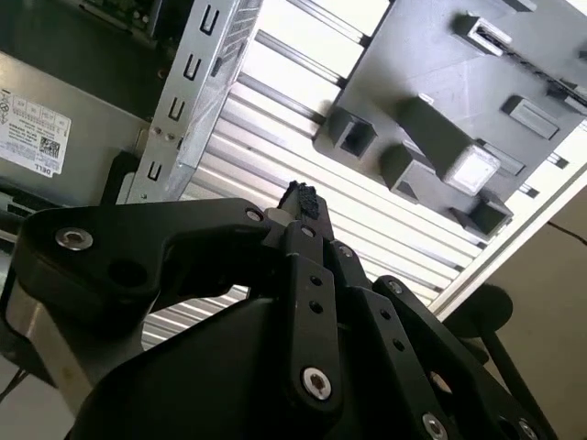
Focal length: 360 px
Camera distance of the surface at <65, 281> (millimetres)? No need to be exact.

It's about 63 millimetres away.

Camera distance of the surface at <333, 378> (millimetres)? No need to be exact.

It's about 65 millimetres away.

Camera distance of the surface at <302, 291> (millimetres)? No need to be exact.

It's about 84 millimetres away.

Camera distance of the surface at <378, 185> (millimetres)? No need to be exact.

It's about 389 millimetres away.

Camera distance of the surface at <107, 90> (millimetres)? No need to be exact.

It's about 203 millimetres away.

